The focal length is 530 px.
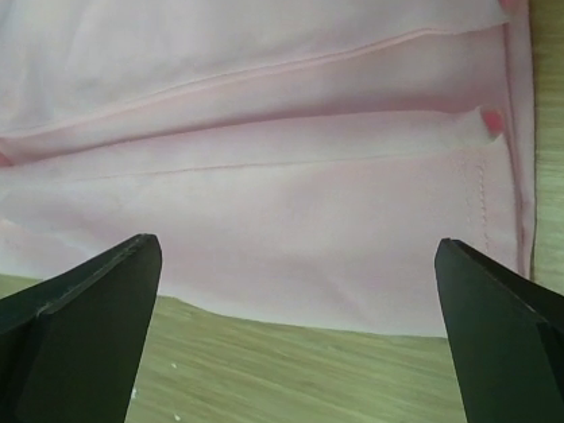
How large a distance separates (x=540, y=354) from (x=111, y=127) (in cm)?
28.6

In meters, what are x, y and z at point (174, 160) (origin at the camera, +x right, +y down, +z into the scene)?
(-0.060, -0.029, 0.299)

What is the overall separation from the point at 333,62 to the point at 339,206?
0.225 ft

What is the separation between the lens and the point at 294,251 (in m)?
0.28

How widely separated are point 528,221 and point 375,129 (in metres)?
0.07

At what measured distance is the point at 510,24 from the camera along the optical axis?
0.18 m

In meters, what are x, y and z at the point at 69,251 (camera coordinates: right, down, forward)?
(-0.154, 0.028, 0.391)

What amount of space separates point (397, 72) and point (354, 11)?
0.100 feet

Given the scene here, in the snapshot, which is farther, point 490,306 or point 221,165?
point 221,165

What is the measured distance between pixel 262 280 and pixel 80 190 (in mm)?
142

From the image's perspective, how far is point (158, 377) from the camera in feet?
1.33

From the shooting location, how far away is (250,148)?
26.7 centimetres

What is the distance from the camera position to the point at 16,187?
1.228 feet

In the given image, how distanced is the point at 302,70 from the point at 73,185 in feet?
0.63

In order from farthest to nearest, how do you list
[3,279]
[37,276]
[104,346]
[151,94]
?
1. [3,279]
2. [37,276]
3. [151,94]
4. [104,346]

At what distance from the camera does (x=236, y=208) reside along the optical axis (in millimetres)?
290

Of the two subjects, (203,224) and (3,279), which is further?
(3,279)

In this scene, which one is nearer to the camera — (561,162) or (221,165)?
(561,162)

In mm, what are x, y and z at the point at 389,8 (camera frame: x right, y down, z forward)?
(42, -80, 202)

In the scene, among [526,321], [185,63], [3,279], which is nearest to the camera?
[526,321]

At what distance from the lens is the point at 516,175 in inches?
8.01

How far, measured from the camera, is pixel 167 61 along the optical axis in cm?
27.3

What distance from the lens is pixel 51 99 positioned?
33.3 centimetres
